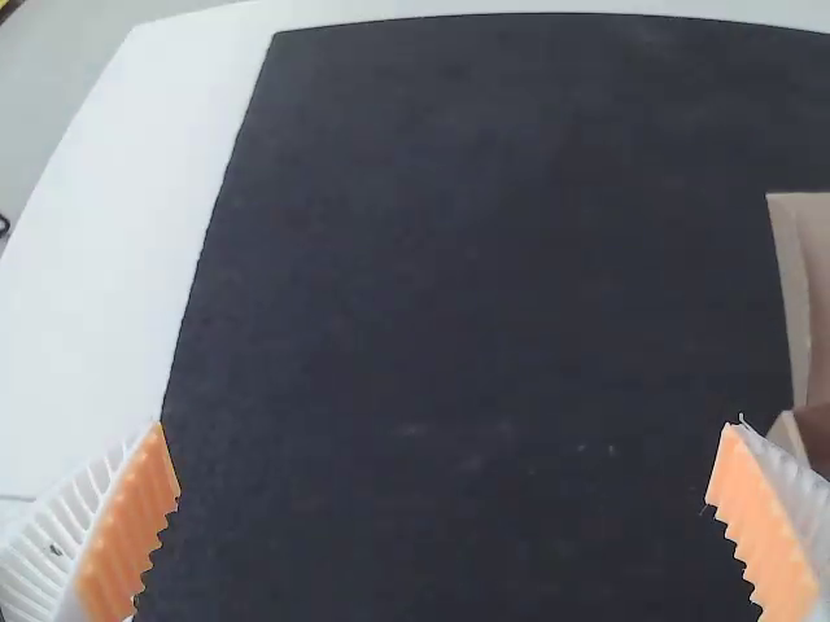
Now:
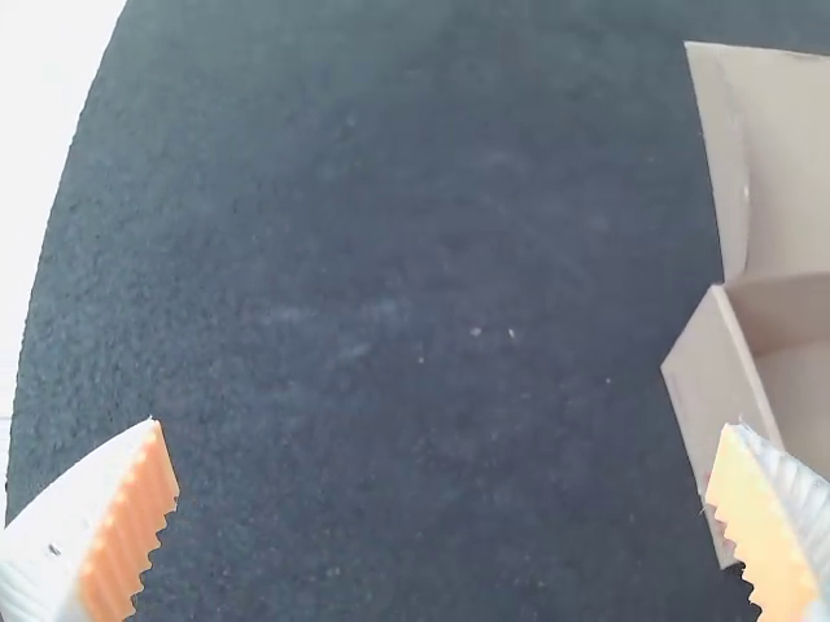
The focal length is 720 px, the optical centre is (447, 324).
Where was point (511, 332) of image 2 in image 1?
[612, 448]
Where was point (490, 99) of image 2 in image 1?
[592, 226]
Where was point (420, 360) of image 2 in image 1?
[530, 472]
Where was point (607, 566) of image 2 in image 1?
out of view
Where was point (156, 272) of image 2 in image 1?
[286, 387]
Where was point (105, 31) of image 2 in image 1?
[219, 139]
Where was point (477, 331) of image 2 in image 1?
[580, 448]
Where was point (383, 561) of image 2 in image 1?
out of view
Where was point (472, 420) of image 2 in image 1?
[573, 527]
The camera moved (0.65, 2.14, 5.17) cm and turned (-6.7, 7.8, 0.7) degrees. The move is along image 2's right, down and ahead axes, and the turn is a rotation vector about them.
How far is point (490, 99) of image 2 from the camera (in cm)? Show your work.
Same point in image 1: (592, 226)
Lens distortion: too large to triangulate
Estimated depth ~ 50.8 cm
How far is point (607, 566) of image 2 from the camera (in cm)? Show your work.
Same point in image 1: out of view, so can't triangulate
Estimated depth ~ 34.0 cm
